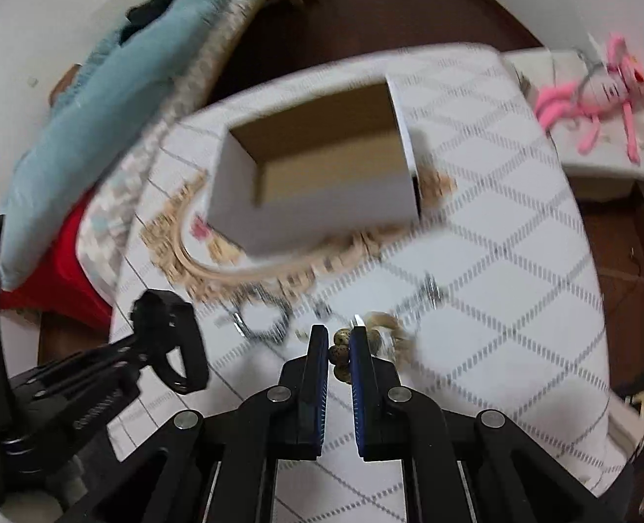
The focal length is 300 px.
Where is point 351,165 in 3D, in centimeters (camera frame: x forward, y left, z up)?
(29.4, -2.9, 9.7)

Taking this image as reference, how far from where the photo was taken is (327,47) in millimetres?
1151

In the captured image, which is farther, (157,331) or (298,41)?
(298,41)

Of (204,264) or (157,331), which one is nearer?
(157,331)

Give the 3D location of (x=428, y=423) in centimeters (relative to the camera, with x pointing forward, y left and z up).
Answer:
(6.2, -2.5, -3.9)

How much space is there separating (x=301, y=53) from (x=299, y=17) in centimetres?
55.1

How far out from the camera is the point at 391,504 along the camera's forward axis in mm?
175

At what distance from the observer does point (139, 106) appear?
18.29 inches

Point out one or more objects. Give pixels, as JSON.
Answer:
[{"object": "bead bracelet", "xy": [340, 353]}]

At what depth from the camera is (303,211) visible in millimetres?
233

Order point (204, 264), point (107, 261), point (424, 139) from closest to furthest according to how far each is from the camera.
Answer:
point (424, 139)
point (204, 264)
point (107, 261)

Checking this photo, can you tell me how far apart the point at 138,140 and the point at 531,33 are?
137.0 cm

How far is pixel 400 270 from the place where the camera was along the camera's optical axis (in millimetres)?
242

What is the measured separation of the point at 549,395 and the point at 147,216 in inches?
20.47

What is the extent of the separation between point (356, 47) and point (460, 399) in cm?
136.9

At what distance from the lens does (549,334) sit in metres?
0.18

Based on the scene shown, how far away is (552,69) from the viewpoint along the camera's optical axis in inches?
19.31

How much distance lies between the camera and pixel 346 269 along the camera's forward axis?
0.849ft
